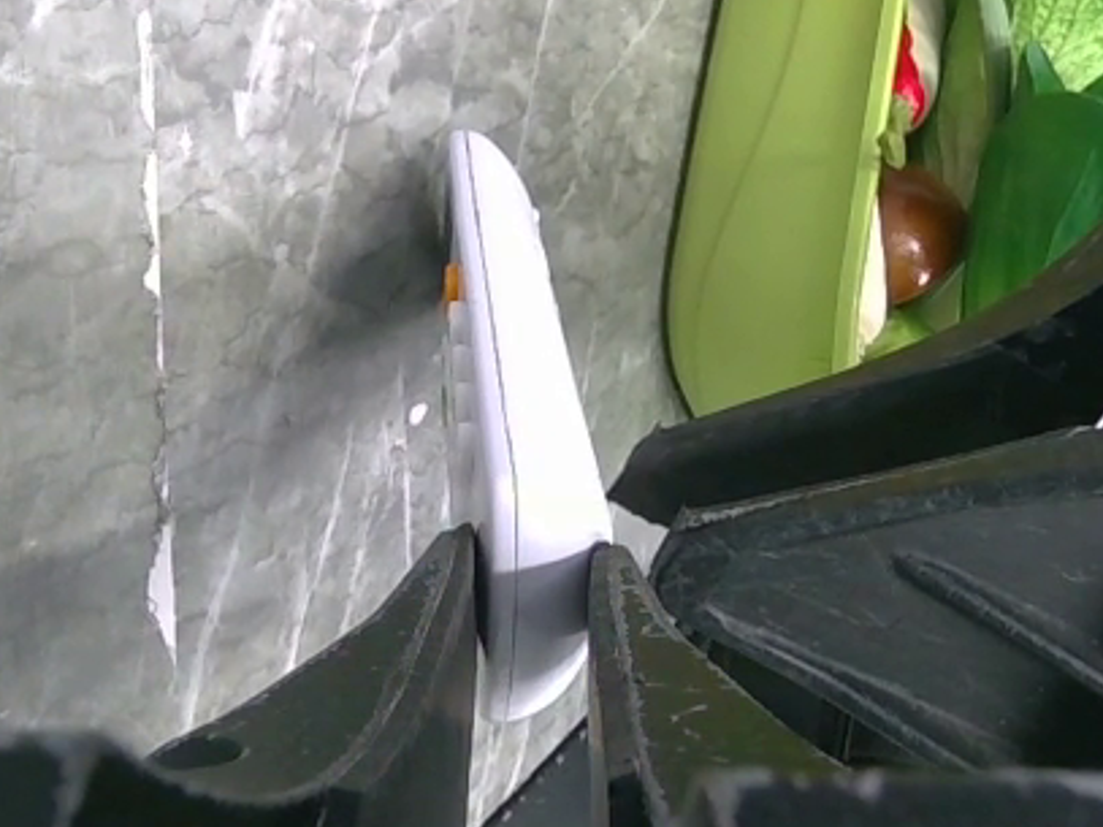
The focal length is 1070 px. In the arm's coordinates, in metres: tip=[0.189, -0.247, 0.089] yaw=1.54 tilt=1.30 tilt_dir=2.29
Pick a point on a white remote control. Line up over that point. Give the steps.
White remote control: pixel (524, 473)
Where the gripper would land: (117, 511)
Offset right in the image: about -0.007 m, ignoring height (the point only appears right of the landing spot because of the viewpoint)
Offset up in the image: about 0.014 m
Image right, in the arm's axes = (cos(yaw), sin(yaw)) = (cos(1.54), sin(1.54)) = (0.031, 1.000)
Image up, in the arm's axes = (-sin(yaw), cos(yaw)) = (-1.000, 0.031)
Move = offset right * image right + offset up * image up = -0.007 * (0.031, 1.000) + 0.014 * (-1.000, 0.031) = (-0.014, -0.007) m
Target = tip + move = (0.189, -0.247) + (-0.014, -0.007) = (0.175, -0.254) m
Length of the move = sqrt((-0.014)^2 + (-0.007)^2) = 0.016 m
Lined up before the move (within 0.02 m)? 0.016 < 0.02, so yes
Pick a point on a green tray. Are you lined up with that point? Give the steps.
Green tray: pixel (771, 234)
Where the gripper would land: (117, 511)
Offset right in the image: about 0.264 m
Offset up in the image: about 0.052 m
Image right, in the arm's axes = (cos(yaw), sin(yaw)) = (cos(1.54), sin(1.54)) = (0.031, 1.000)
Image up, in the arm's axes = (-sin(yaw), cos(yaw)) = (-1.000, 0.031)
Move = offset right * image right + offset up * image up = 0.264 * (0.031, 1.000) + 0.052 * (-1.000, 0.031) = (-0.044, 0.266) m
Target = tip + move = (0.189, -0.247) + (-0.044, 0.266) = (0.145, 0.019) m
Length of the move = sqrt((-0.044)^2 + 0.266^2) = 0.270 m
Lined up (within 0.02 m)? 0.270 >= 0.02, so no
